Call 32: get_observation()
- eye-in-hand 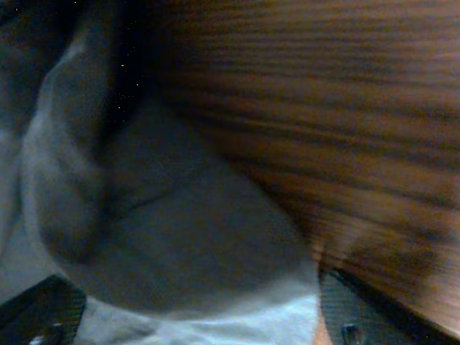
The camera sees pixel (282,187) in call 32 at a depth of 10.1 cm.
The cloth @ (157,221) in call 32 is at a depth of 9.8 cm.
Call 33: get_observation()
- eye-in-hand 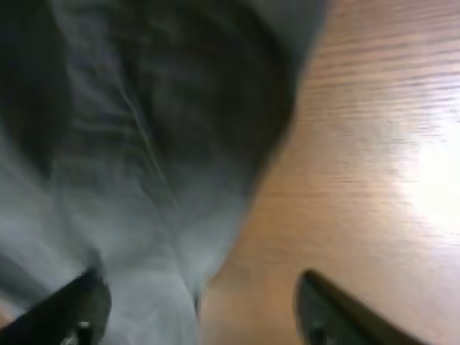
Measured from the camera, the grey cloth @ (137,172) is 13.4 cm away.
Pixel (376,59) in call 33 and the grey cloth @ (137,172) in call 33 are 9.8 cm apart.
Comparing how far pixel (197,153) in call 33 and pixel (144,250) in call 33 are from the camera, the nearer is pixel (197,153) in call 33.
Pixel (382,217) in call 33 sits 12.9 cm from the camera.
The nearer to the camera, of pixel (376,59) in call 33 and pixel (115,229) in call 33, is pixel (376,59) in call 33.
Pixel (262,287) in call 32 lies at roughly 9.7 cm from the camera.
